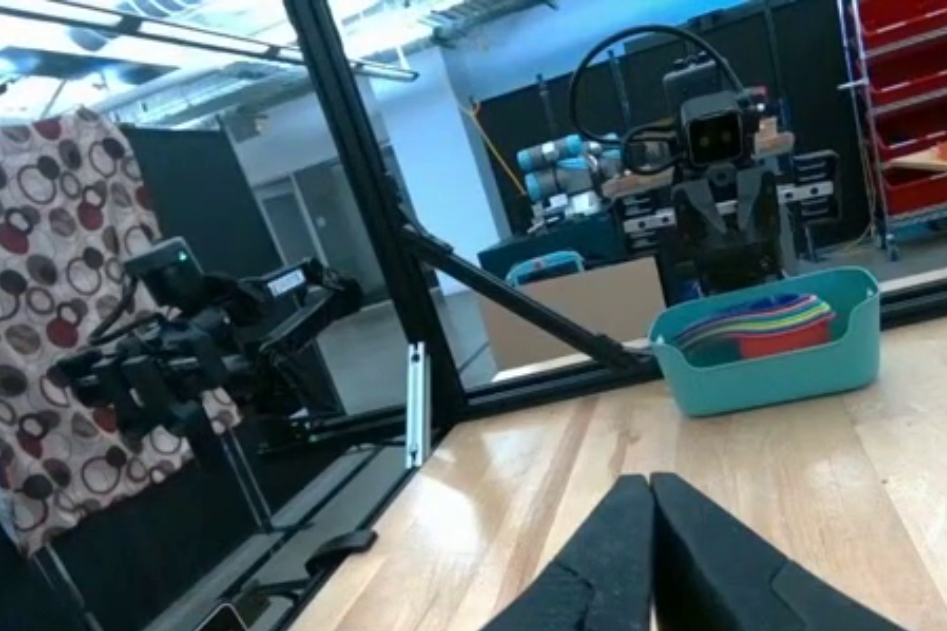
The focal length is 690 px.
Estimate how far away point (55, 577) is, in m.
1.814
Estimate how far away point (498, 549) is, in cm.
49.5
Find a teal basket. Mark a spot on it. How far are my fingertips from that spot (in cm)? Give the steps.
Where the fingertips would meet: pixel (641, 500), depth ≈ 10.9 cm
Teal basket: pixel (730, 387), depth ≈ 58.2 cm
Forward = object depth − fingertip depth = 58.2 − 10.9 = 47.3 cm
Right of the fingertips ≈ 12.1 cm
Down from the fingertips ≈ -1.6 cm
Total distance = √(forward² + right² + down²) = √(47.3² + 12.1² + (-1.6)²) = 48.8 cm
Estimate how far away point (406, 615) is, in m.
0.450
